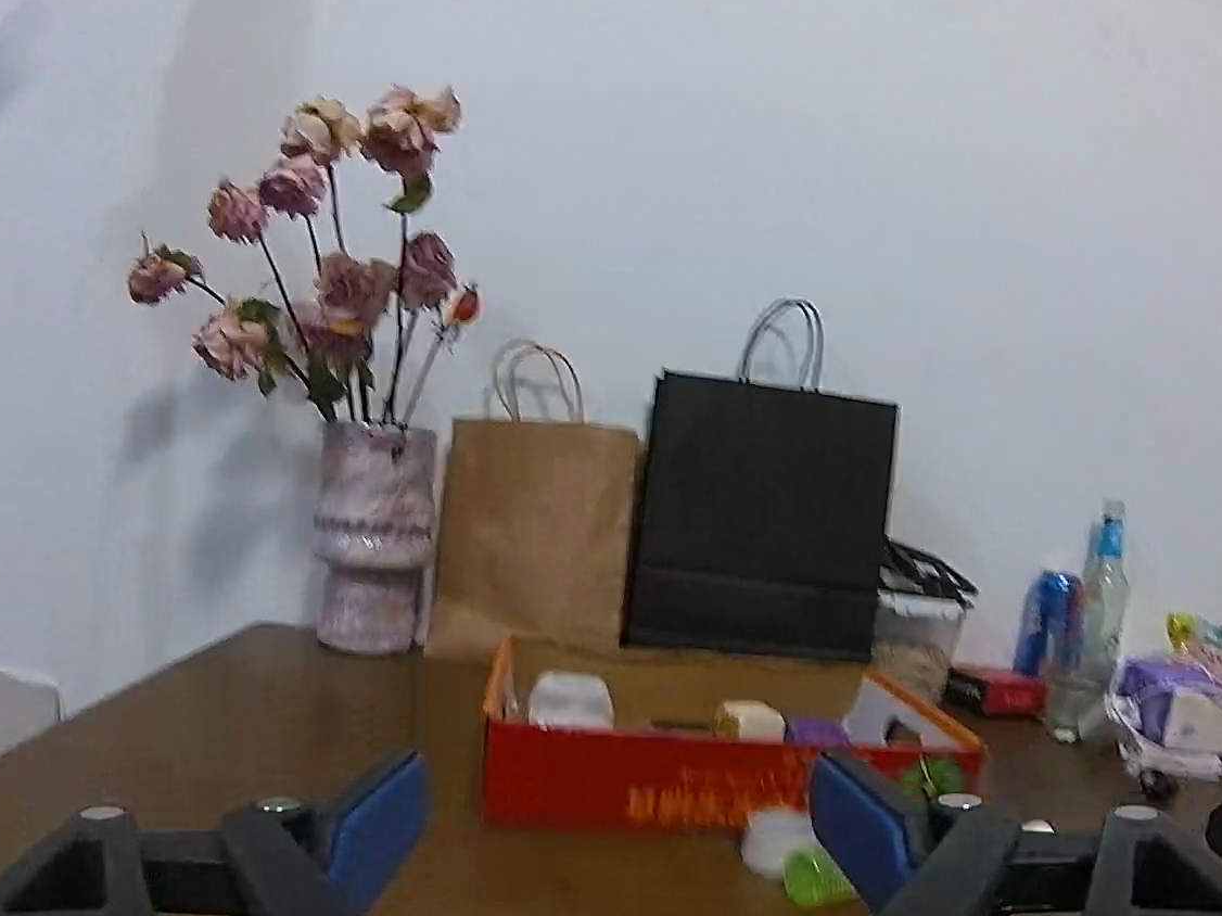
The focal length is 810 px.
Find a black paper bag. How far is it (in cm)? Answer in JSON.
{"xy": [766, 488], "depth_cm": 80.3}
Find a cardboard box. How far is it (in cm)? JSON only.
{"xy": [639, 772], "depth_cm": 47.2}
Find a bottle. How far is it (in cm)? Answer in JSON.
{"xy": [1080, 684], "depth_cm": 79.1}
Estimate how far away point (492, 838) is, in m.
0.455
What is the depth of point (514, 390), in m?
0.893
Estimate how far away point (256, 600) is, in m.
0.924
